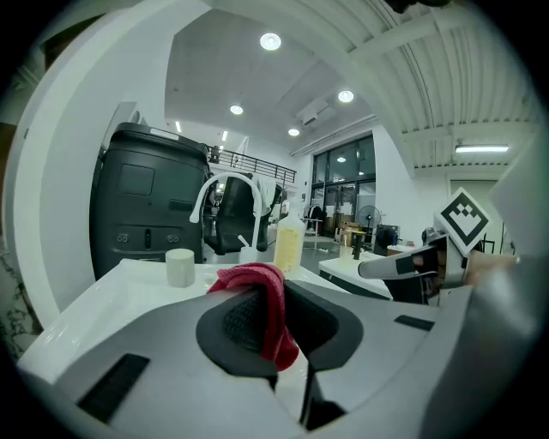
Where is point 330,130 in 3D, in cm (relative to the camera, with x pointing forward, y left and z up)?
(517.8, -261.7, 413.6)

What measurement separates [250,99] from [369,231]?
6.709 m

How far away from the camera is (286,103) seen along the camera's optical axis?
432.5 cm

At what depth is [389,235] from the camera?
3.097 m

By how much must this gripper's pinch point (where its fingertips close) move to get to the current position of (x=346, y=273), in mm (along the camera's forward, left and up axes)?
(468, -354, -228)

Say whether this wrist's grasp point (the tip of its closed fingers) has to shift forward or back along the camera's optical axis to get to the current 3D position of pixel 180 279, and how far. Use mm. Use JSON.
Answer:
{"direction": "forward", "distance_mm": 191}

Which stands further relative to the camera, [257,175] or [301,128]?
[301,128]

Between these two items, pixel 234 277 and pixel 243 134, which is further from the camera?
pixel 243 134

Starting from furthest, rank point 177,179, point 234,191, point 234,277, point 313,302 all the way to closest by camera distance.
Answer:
point 234,191 → point 177,179 → point 234,277 → point 313,302

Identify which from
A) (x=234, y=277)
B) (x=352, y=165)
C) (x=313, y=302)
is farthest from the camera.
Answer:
(x=352, y=165)

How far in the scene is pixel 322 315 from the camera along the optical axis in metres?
0.060

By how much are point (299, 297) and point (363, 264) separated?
14.4 centimetres

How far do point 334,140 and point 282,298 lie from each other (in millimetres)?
7187

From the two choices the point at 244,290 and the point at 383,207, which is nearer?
the point at 244,290

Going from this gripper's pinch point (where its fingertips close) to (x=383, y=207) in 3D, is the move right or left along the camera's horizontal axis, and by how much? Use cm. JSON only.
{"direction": "right", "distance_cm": 369.9}

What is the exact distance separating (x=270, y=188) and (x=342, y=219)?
5379 millimetres

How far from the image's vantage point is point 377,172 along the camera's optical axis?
3.893m

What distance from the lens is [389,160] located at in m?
3.458

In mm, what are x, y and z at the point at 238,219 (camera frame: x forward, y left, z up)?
(1008, 286, -13)

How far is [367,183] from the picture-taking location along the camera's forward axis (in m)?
4.617

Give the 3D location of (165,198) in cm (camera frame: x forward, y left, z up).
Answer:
(48.9, 50.4, 9.1)

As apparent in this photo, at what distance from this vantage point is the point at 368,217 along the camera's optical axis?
13.804ft

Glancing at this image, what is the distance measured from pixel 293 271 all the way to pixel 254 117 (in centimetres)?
662.5

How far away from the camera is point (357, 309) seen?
0.053m

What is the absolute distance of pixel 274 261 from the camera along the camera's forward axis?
1.594 ft

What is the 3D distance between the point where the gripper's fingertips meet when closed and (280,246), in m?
0.370

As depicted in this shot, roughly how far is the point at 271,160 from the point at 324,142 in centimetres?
294.6
